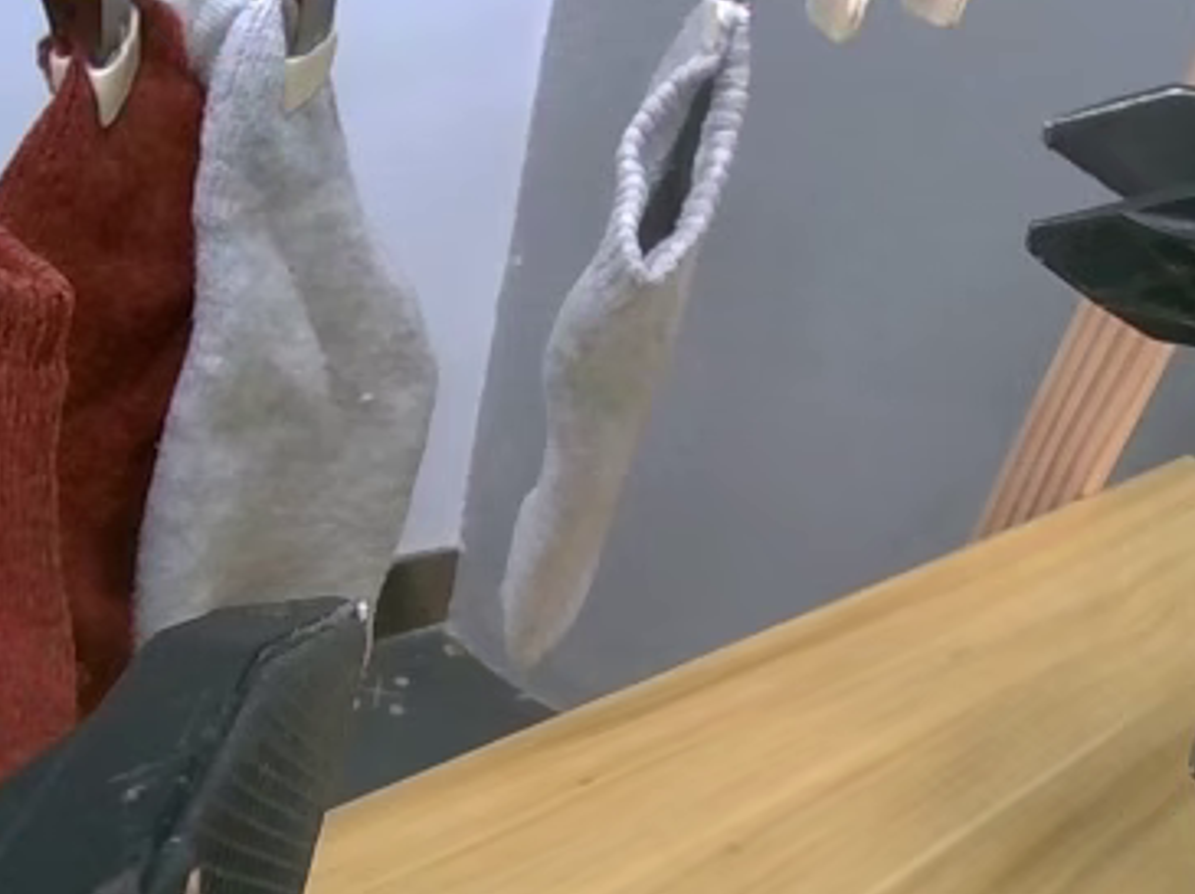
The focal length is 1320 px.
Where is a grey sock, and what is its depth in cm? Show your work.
Pixel: (613, 338)
Endpoints: (560, 313), (668, 349)
Size in pixels = sqrt((668 - 560)**2 + (349 - 313)**2) = 114 px
Real size ~ 2.6 cm
Distance = focal length * real size / size in pixels = 1320 * 2.6 / 114 = 30.1 cm
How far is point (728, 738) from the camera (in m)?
0.400
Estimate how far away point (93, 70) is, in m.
0.214
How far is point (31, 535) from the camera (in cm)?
22.0
